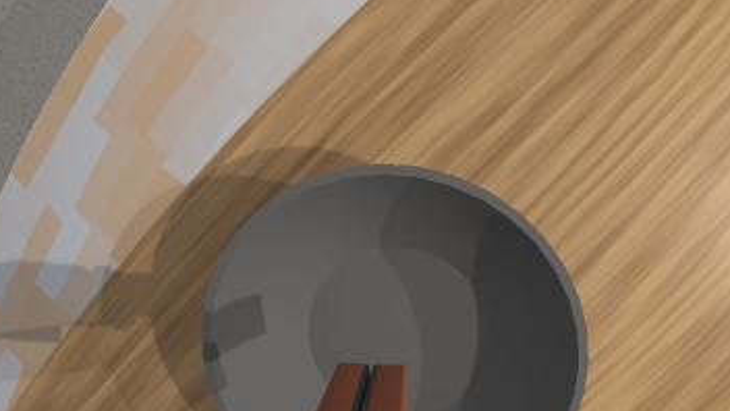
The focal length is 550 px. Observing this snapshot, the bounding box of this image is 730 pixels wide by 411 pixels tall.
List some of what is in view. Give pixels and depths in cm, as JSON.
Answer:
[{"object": "bowl", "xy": [411, 304], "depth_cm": 18.6}]

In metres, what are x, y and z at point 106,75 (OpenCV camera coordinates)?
(-0.106, -0.050, 0.206)

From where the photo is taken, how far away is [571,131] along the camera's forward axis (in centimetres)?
17.7

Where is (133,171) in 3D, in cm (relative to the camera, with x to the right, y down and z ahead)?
(-9.1, -1.2, 20.6)

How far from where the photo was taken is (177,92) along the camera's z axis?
0.20 metres

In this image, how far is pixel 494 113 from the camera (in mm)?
181

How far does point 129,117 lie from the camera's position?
20.5cm

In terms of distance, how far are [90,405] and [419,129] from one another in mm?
187

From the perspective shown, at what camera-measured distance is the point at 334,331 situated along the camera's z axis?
0.19 metres

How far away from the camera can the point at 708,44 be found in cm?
16.5

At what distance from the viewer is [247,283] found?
0.18 meters

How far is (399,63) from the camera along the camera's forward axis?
18.5 cm

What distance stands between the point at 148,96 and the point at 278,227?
8.2 cm
